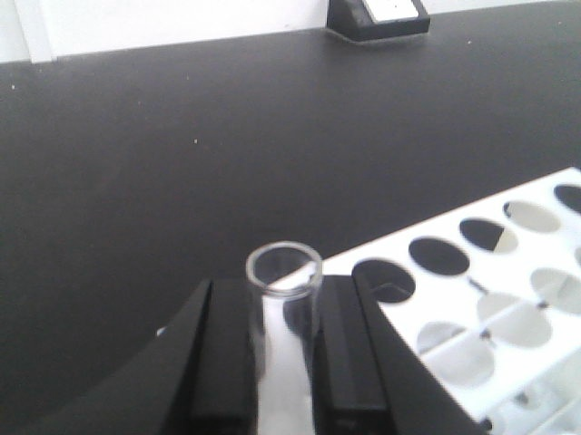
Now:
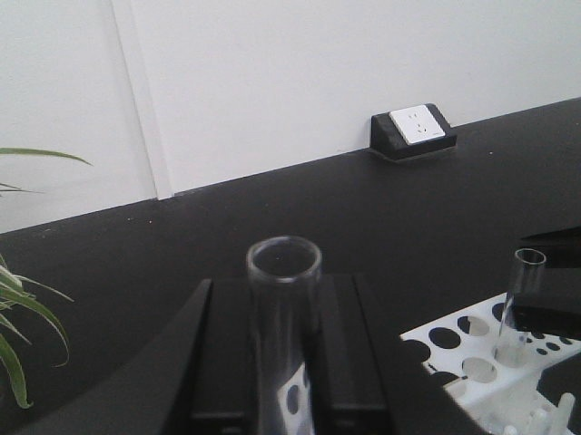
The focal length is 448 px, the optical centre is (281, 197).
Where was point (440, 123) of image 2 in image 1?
[414, 2]
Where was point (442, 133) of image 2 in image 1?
[415, 13]
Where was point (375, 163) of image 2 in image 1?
[333, 45]
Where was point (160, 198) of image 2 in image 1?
[34, 60]
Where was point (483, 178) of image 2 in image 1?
[463, 67]
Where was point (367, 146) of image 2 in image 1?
[322, 24]
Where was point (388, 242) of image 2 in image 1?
[351, 129]
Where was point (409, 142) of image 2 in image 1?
[376, 20]
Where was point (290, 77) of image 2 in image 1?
out of view
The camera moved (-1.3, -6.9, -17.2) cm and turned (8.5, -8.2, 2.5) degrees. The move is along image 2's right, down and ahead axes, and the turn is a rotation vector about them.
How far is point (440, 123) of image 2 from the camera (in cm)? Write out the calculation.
In image 1: (414, 2)
Lens distortion: small
Without the rotation = (414, 2) rotated by (-8.5, 8.2, -2.5) degrees = (471, 62)
Parallax in y = 62 - 123 = -61 px
Pixels from centre = 62 - 197 = -135 px
Depth = (focal length * move down - pixels from centre * move ahead) / parallax = (448 * (-6.9) - (-135) * (-17.2)) / (-61) = (-3091.2 - 2322) / (-61) = -5413.2 / (-61) = 88.7 cm
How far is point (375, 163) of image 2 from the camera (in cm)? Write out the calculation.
In image 1: (333, 45)
Lens distortion: small
Without the rotation = (333, 45) rotated by (-8.5, 8.2, -2.5) degrees = (391, 110)
Parallax in y = 110 - 163 = -53 px
Pixels from centre = 110 - 197 = -87 px
Depth = (focal length * move down - pixels from centre * move ahead) / parallax = (448 * (-6.9) - (-87) * (-17.2)) / (-53) = (-3091.2 - 1496.4) / (-53) = -4587.6 / (-53) = 86.6 cm
